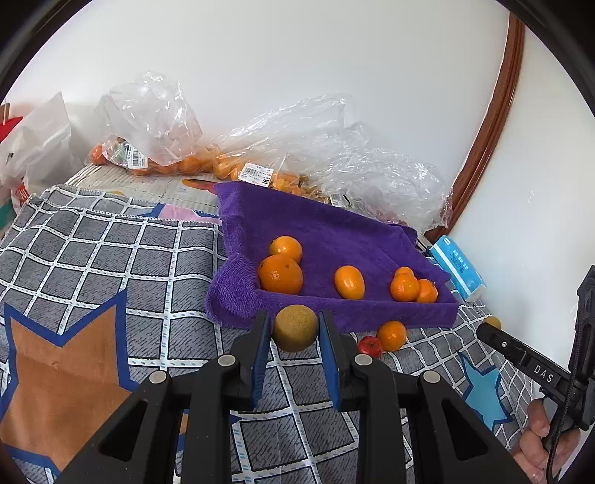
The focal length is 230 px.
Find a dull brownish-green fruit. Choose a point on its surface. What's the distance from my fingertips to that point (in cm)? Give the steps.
Where the fingertips would meet: pixel (293, 318), depth: about 13.1 cm
Dull brownish-green fruit: pixel (296, 321), depth: about 10.9 cm
Ahead = object depth - fingertip depth = 10.9 - 13.1 = -2.2 cm
Right of the fingertips: about 0.2 cm
Down from the fingertips: about -0.4 cm
Straight-line distance = sqrt(ahead^2 + right^2 + down^2) = sqrt((-2.2)^2 + 0.2^2 + (-0.4)^2) = 2.2 cm
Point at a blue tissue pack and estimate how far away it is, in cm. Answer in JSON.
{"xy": [469, 285], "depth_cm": 37.2}
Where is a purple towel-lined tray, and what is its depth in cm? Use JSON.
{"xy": [335, 237], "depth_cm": 35.5}
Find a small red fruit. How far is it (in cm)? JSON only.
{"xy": [368, 345], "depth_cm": 18.5}
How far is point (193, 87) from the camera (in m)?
0.326
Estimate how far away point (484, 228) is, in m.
0.536
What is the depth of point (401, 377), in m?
0.069
